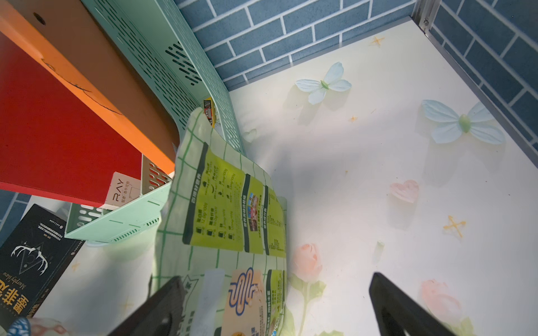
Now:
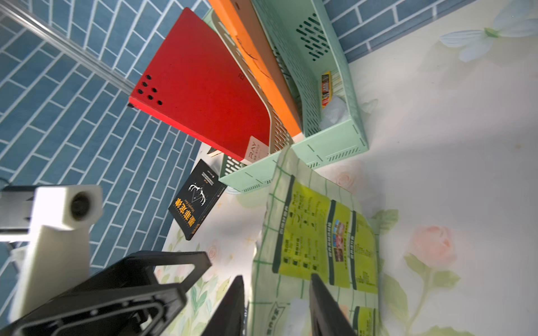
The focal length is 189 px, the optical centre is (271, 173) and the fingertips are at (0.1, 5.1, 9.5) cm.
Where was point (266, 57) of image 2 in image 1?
[111, 85]
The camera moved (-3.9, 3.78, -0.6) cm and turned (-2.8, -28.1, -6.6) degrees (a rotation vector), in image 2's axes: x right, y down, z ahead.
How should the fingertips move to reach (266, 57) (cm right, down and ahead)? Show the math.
Match in image 1: (111, 85)
Lens distortion: small
Corrected for the turn = (111, 85) rotated by (2.8, 28.1, 6.6) degrees = (237, 84)
Shift in x = 237 − 266 = -29 px
Pixels from centre = 237 − 271 = -34 px
Depth = (focal length × move right − pixels from centre × move ahead) ÷ shift = (189 × (-3.9) − (-34) × (-0.6)) ÷ (-29) = (-737.1 − 20.4) ÷ (-29) = -757.5 ÷ (-29) = 26.1 cm
Right of the camera ≈ -0.8 cm
Down from the camera ≈ -15.0 cm
Offset = (right, down, depth) − fingertips = (-0.8, -15.0, 26.1) − (0.1, 5.1, 9.5) = (-0.9, -20.1, 16.6) cm
Between the fingers? no
